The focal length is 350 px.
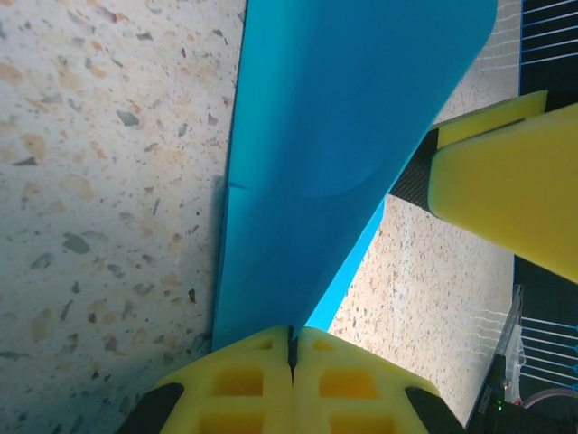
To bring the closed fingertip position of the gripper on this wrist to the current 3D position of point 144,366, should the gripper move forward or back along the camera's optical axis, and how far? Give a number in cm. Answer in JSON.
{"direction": "back", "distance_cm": 1.7}

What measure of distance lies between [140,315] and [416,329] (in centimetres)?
18.0

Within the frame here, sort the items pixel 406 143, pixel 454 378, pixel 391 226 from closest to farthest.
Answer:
pixel 406 143 < pixel 391 226 < pixel 454 378

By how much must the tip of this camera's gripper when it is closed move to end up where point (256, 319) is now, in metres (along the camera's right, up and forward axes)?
(-0.010, 0.007, 0.000)

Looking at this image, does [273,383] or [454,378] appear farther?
[454,378]

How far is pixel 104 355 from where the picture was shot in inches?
2.73

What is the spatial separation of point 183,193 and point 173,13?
4.0cm

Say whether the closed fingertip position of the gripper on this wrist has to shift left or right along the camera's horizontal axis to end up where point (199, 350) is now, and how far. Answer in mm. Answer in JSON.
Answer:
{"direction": "left", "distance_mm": 24}

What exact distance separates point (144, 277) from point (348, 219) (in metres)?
0.053

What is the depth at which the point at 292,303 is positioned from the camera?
0.096 metres

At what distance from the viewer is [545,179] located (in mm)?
63

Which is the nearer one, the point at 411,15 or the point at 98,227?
the point at 98,227

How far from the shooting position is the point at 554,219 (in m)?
0.063

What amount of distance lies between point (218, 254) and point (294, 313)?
1.03 inches

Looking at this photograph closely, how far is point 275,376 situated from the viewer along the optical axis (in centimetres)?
6.6

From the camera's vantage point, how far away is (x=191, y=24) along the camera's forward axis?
81 millimetres

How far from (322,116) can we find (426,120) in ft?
0.092

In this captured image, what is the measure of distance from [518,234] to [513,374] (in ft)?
2.059

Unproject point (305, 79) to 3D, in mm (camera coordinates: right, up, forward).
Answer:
(5, 39, 101)

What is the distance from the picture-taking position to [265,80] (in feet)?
0.317

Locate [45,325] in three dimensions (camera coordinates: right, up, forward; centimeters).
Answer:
(-4.3, -1.9, 6.1)

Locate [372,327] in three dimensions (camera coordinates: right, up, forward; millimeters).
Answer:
(39, -52, 163)

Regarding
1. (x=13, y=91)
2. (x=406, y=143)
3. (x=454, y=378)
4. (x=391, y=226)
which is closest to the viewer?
(x=13, y=91)

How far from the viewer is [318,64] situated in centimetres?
10.1

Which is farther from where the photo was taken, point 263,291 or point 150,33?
point 263,291

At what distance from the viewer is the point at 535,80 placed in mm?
505

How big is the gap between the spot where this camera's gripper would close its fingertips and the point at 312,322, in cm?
3.0
